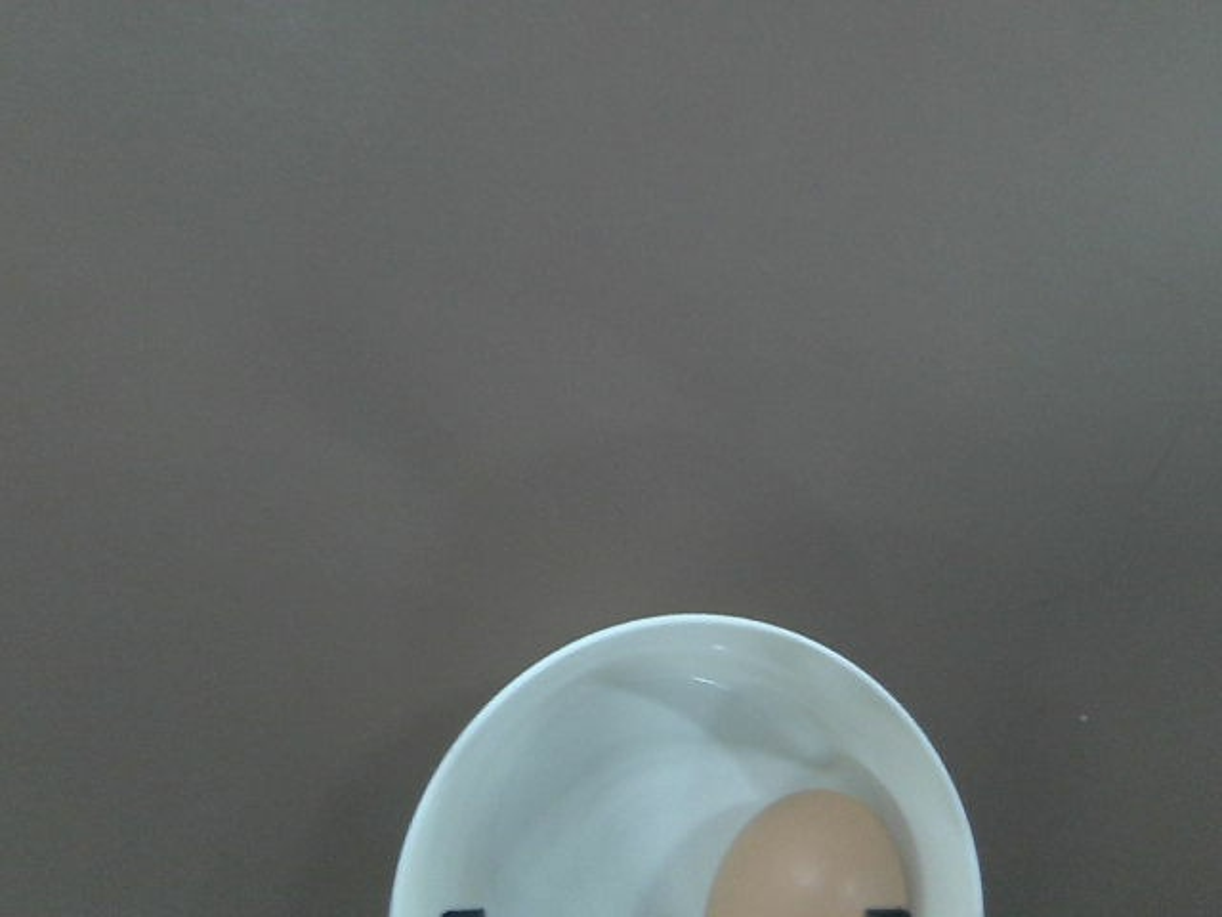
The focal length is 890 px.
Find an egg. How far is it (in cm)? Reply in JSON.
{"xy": [812, 862], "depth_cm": 19.9}
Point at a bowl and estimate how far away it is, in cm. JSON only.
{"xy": [573, 765], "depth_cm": 21.6}
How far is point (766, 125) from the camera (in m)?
0.253
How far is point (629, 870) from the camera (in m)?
0.212
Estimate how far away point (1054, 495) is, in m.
0.245
